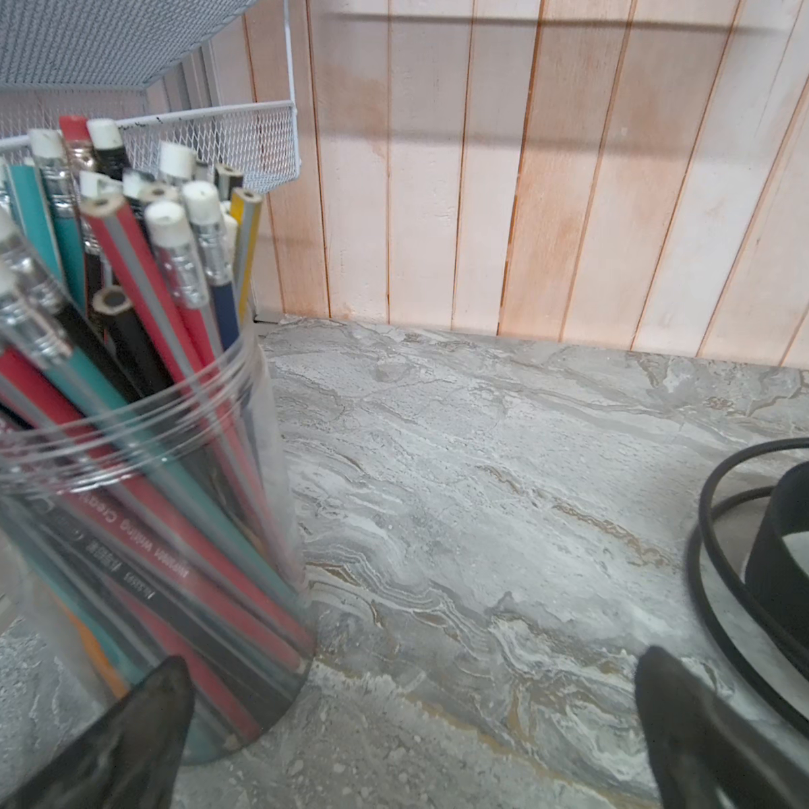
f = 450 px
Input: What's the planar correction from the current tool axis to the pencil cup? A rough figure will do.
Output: Left: 7 cm and up: 2 cm.
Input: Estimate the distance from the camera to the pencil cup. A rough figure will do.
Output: 11 cm.
